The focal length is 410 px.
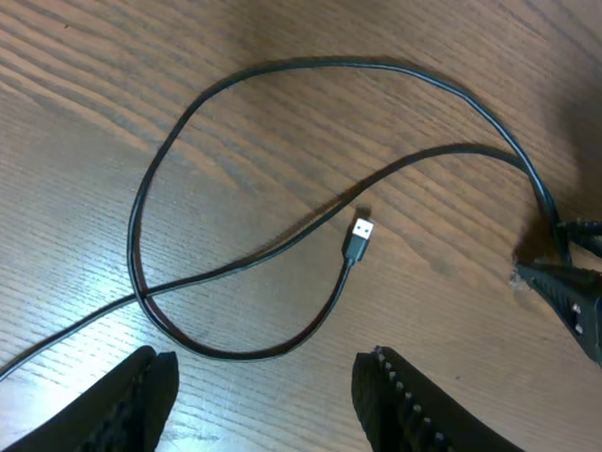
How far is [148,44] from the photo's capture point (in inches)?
9.96

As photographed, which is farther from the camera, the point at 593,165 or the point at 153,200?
the point at 593,165

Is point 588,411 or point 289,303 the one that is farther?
point 588,411

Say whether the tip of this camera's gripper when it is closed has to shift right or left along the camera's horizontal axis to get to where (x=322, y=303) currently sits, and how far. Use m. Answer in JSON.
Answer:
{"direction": "right", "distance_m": 0.025}

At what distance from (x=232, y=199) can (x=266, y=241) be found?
0.128ft

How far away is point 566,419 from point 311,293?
0.27 m

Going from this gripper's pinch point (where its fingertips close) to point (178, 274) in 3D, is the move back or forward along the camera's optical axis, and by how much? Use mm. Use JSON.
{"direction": "forward", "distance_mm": 187}

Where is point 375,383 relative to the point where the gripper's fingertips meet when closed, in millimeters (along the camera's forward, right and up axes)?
(-3, 26, -1)

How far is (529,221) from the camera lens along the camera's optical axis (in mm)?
340

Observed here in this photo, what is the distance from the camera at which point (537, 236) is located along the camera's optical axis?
1.128 feet

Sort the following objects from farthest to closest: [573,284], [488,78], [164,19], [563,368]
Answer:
[563,368] > [488,78] > [573,284] > [164,19]

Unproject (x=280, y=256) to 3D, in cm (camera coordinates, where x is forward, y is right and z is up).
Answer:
(29.7, -1.6, -2.2)

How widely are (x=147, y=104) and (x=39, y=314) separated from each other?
0.16 meters

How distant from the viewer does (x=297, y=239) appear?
0.30 meters

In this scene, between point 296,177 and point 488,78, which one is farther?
point 488,78

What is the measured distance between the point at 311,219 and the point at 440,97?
12.9 cm

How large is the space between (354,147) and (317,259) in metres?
0.09

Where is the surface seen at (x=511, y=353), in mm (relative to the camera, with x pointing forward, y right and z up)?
(358, 176, -108)

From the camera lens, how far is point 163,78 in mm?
258

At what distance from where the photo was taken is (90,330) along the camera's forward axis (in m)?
0.27

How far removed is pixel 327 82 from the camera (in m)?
0.28

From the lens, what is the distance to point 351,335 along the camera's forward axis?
0.32 m

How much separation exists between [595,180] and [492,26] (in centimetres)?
15.2

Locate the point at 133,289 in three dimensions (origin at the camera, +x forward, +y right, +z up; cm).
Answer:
(27.5, -11.7, -4.4)

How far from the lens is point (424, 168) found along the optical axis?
0.31 meters

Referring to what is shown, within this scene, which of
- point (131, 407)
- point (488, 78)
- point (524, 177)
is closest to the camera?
point (131, 407)

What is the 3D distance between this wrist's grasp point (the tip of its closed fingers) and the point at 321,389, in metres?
0.25
